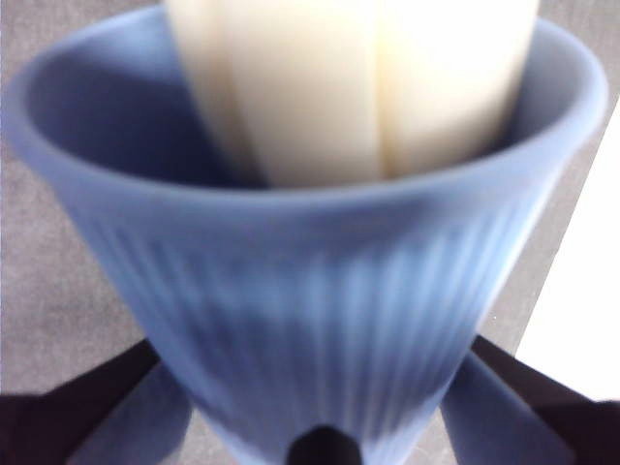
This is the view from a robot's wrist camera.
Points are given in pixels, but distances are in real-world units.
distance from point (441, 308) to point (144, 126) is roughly 2.9 inches
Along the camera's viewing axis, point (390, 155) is 4.4 inches out.
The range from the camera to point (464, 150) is 4.2 inches.
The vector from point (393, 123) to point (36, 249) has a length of 5.4 inches.
